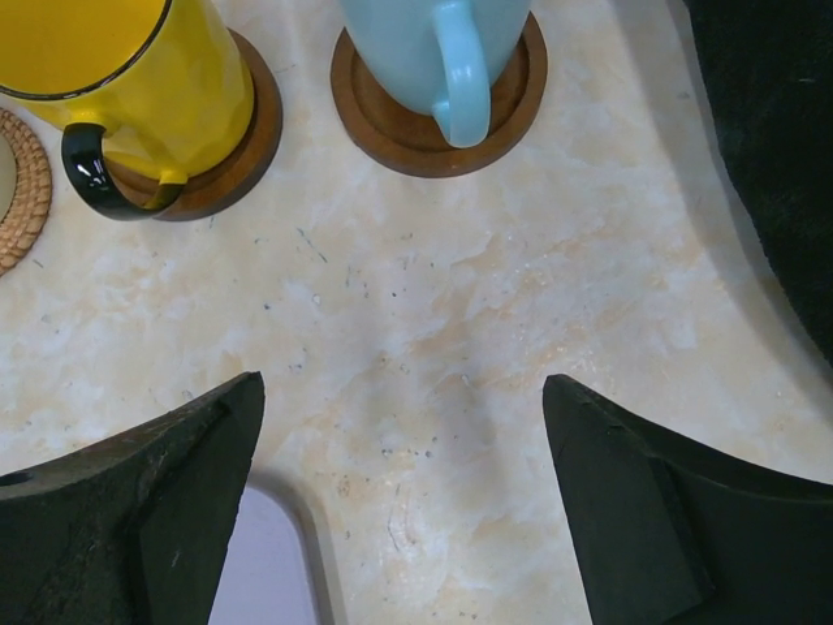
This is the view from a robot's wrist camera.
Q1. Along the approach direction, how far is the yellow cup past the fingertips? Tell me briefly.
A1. Close to 4 in.

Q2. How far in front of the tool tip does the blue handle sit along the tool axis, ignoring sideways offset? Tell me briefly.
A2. It's 3 in.

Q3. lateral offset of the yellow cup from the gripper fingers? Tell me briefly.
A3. Maybe 4 in left.

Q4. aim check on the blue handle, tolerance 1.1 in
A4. No

